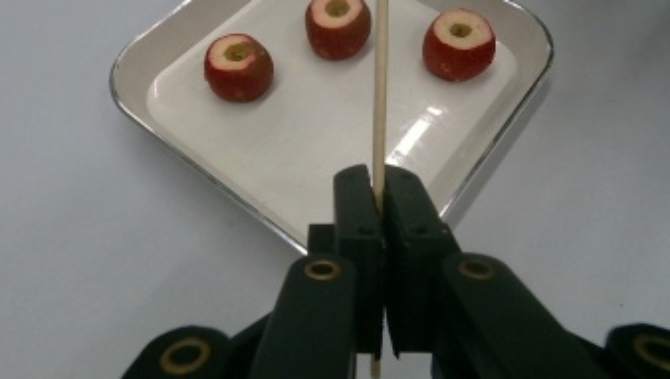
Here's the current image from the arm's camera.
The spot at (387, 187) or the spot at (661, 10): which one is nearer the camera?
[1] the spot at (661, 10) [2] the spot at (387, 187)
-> 2
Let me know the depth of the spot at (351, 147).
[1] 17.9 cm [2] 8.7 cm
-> 1
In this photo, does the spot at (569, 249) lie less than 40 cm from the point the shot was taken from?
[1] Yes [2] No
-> 1
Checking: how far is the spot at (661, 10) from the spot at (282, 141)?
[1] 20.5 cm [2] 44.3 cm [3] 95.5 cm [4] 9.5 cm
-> 1
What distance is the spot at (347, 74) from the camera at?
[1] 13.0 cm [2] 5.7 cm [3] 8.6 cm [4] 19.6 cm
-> 4
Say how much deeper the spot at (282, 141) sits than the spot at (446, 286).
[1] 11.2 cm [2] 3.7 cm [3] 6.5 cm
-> 1
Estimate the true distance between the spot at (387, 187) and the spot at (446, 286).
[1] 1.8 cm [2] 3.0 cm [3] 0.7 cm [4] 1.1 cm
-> 2
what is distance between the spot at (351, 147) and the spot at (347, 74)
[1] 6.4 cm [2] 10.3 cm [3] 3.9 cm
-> 3
